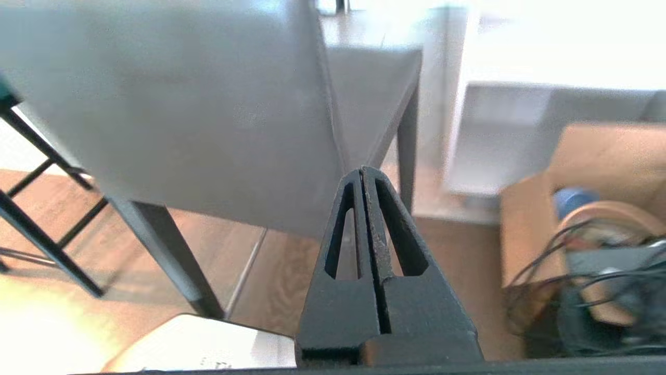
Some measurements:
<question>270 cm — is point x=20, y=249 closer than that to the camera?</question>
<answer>Yes.</answer>
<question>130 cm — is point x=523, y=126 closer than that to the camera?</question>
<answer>Yes.</answer>
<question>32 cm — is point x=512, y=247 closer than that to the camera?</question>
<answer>No.</answer>
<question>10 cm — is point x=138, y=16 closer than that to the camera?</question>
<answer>No.</answer>
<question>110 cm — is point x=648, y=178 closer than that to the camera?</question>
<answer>Yes.</answer>
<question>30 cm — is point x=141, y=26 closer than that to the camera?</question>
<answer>Yes.</answer>
